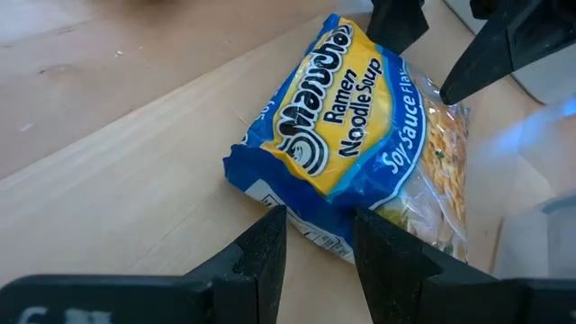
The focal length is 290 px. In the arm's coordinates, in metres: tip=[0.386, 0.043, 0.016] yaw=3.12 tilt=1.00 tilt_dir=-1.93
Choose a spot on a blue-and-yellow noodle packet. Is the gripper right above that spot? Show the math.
Blue-and-yellow noodle packet: pixel (353, 143)
Spot straight below the gripper: (315, 216)
Error right in the image ≈ 0.013 m
Error up in the image ≈ 0.031 m
Image right, in the arm's axes = (cos(yaw), sin(yaw)) = (cos(3.12), sin(3.12)) = (-1.000, 0.022)
Image up, in the arm's axes = (-sin(yaw), cos(yaw)) = (-0.022, -1.000)
Move = error right × image right + error up × image up = 0.013 × (-1.000, 0.022) + 0.031 × (-0.022, -1.000) = (-0.014, -0.031) m
Target = tip + move = (0.386, 0.043) + (-0.014, -0.031) = (0.372, 0.012) m
Distance to move = √((-0.014)² + (-0.031)²) = 0.034 m
Lined up (within 0.02 m)? 0.034 ≥ 0.02, so no
